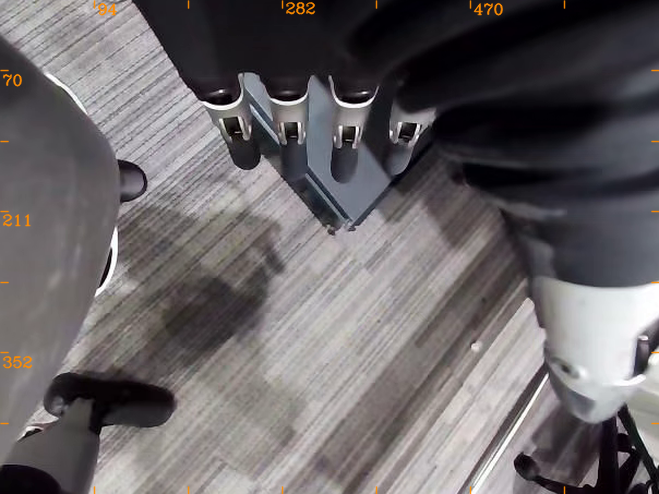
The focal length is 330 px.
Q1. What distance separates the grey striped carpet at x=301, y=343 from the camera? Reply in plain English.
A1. Depth: 25.5 inches.

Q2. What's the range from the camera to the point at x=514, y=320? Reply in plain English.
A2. It's roughly 33.3 inches from the lens.

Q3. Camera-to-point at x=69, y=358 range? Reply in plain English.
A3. The camera is 20.3 inches from the point at x=69, y=358.

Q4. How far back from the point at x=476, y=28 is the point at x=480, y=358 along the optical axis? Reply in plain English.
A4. It's 29.9 inches deeper.

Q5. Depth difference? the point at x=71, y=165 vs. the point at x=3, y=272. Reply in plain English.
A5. Estimated 1.2 inches.

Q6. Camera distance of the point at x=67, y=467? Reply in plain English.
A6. 12.2 inches or so.

